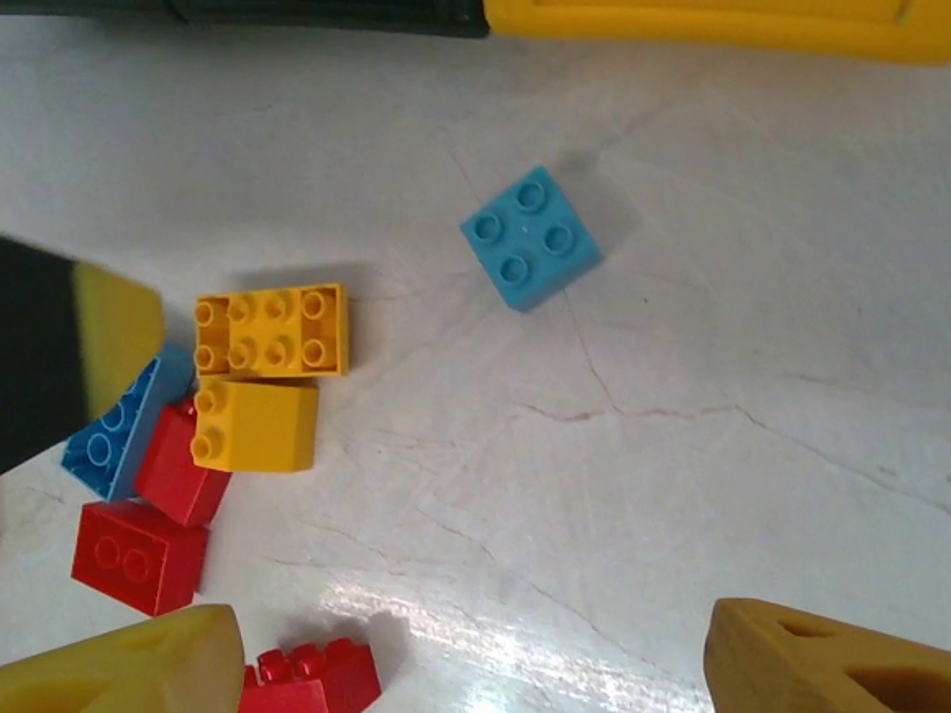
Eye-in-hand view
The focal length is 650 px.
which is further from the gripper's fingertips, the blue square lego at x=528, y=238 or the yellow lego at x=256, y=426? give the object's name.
The yellow lego.
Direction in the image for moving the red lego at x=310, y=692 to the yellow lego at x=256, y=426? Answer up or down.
Up.
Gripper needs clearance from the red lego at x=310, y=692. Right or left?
Right.
